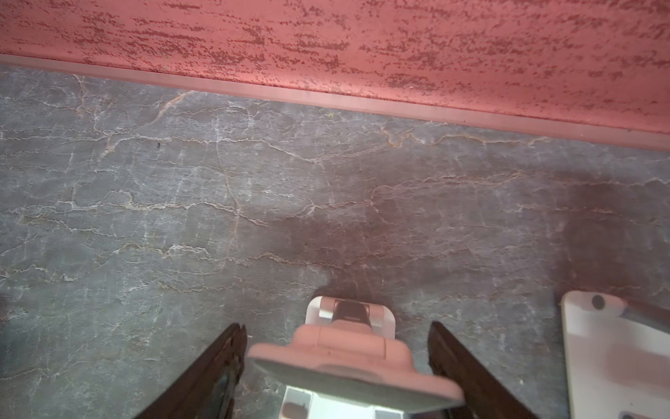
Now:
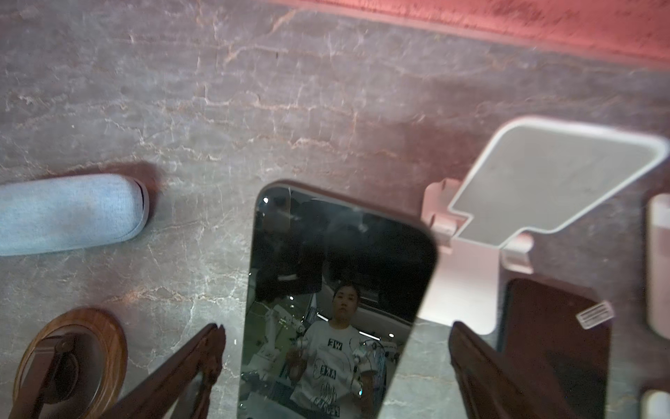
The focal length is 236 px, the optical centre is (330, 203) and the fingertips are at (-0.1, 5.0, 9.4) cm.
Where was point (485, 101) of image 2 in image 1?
[381, 185]
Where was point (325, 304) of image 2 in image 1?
out of view
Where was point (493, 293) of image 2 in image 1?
out of view
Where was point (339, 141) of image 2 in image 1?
[218, 246]
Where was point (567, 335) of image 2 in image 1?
out of view
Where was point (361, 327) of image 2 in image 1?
out of view
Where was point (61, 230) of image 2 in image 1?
out of view
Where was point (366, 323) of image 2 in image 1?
out of view
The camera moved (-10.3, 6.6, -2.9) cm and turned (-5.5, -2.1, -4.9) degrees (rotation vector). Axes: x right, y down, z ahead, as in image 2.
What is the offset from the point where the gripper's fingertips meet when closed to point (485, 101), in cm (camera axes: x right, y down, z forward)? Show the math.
In image 1: (381, 185)
Lens distortion: small
Without the rotation = (381, 185) rotated by (5.5, 2.1, 4.9) degrees = (393, 167)
Disparity in x = 393 - 485 = -92 px
Pixels from centre = 393 - 330 = 63 px
Depth = (focal length × move right - pixels from centre × move ahead) / disparity = (236 × (-10.3) - 63 × (-2.9)) / (-92) = (-2430.8 - (-182.7)) / (-92) = -2248.1 / (-92) = 24.4 cm
Right of the camera ≈ 16.0 cm
Down from the camera ≈ -9.9 cm
Offset = (right, down, depth) - fingertips = (16.0, -9.9, 24.4) - (-0.1, 5.0, 9.4) = (16.1, -14.9, 15.0) cm
Between the fingers? no
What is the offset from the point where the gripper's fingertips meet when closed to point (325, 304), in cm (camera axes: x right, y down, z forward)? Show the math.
In image 1: out of view, so can't triangulate
Depth ≈ 9.7 cm
Right of the camera ≈ -0.2 cm
Down from the camera ≈ 3.9 cm
Offset = (right, down, depth) - fingertips = (-0.2, 3.9, 9.7) - (-0.1, 5.0, 9.4) = (-0.1, -1.1, 0.3) cm
Between the fingers? maybe
